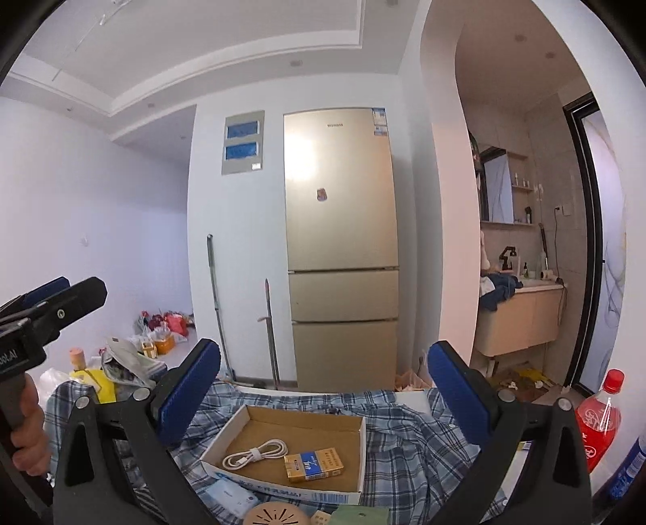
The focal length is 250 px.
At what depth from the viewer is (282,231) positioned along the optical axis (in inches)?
65.66

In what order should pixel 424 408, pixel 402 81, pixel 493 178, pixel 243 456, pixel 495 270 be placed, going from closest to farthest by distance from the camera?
1. pixel 243 456
2. pixel 424 408
3. pixel 495 270
4. pixel 402 81
5. pixel 493 178

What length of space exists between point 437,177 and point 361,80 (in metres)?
1.09

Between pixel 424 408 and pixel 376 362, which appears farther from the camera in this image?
pixel 376 362

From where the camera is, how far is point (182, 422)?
6.6 centimetres

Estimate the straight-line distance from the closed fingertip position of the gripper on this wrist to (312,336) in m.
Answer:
1.10

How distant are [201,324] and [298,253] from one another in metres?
1.19

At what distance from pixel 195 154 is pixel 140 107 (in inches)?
35.85

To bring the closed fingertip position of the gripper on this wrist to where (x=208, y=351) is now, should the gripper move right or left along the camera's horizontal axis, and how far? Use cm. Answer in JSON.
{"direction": "left", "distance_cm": 5.0}

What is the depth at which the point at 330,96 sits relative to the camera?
5.084 feet

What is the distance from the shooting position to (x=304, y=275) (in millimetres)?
1166

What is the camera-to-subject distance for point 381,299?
3.745 ft

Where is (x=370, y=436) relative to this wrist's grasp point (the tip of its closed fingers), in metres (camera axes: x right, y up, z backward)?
(0.091, -0.277, -0.254)

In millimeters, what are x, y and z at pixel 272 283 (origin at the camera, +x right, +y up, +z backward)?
(-342, -98, -1707)

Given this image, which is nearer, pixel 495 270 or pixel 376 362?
pixel 376 362

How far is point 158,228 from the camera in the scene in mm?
2795

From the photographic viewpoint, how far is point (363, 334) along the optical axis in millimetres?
1161

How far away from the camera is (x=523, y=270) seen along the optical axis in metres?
1.50

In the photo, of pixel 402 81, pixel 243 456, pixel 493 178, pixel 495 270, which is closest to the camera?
pixel 243 456

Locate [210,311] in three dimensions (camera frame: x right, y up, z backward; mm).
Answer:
(-869, -329, -1776)

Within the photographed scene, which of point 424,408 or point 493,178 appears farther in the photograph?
point 493,178

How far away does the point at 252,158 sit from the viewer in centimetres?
163.4

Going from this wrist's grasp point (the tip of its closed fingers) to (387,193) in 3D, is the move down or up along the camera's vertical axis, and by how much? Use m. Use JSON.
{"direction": "up", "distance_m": 0.394}

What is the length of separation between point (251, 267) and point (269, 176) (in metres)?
0.66

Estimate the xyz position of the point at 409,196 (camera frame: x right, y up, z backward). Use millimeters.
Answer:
(604, 504, -1594)

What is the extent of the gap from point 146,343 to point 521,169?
3.97m

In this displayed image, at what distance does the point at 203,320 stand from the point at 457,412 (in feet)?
6.61
